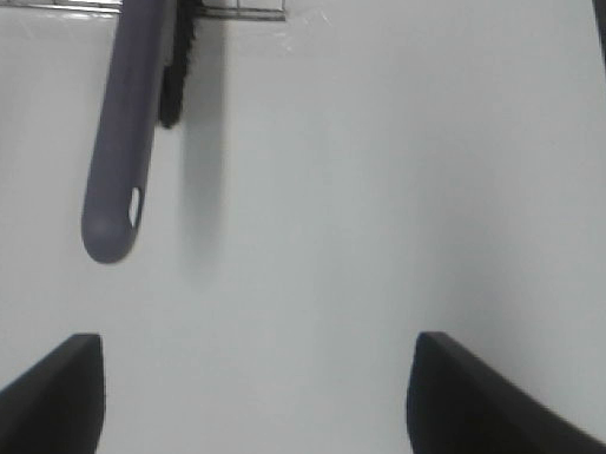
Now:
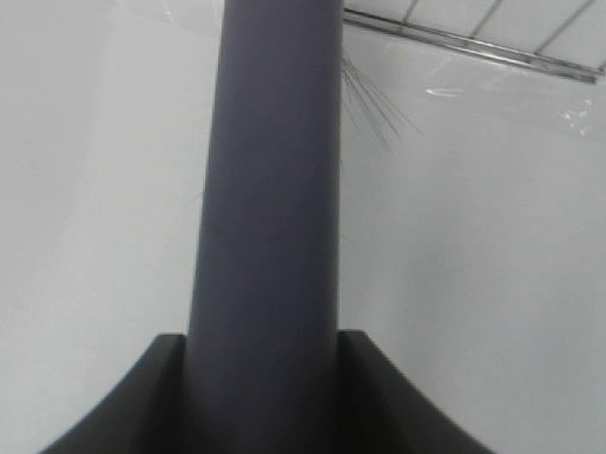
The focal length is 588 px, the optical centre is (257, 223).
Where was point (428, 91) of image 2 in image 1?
hidden
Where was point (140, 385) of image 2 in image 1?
on the gripper
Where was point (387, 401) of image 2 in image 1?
on the gripper
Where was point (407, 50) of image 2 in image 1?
hidden
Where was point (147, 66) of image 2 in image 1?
out of view
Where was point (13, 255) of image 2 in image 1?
out of view
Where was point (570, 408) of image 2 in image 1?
[294, 227]
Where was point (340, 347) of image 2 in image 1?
on the gripper
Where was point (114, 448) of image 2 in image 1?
on the gripper
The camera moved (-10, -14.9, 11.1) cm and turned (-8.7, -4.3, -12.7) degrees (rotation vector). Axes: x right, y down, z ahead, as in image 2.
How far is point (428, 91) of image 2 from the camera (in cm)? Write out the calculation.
Match in image 1: hidden, so can't triangulate
Estimated depth ~ 33.2 cm
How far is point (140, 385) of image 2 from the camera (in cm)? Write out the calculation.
Match in image 1: it moves with the camera, so can't triangulate
Estimated depth ~ 9.3 cm
